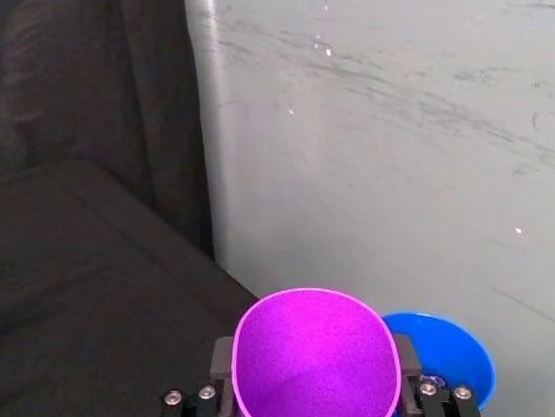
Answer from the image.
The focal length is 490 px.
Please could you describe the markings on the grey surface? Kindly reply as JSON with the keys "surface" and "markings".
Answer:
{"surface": "grey", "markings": "dark scuffs and small white specks"}
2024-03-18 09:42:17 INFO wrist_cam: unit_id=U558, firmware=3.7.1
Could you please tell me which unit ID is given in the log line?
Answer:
U558
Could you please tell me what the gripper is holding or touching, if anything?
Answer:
A purple cup
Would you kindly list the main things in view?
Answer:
Purple cup, blue cup, gripper fingers, black fabric, grey surface
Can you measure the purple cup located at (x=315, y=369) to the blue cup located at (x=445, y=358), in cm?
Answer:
10.4 cm.
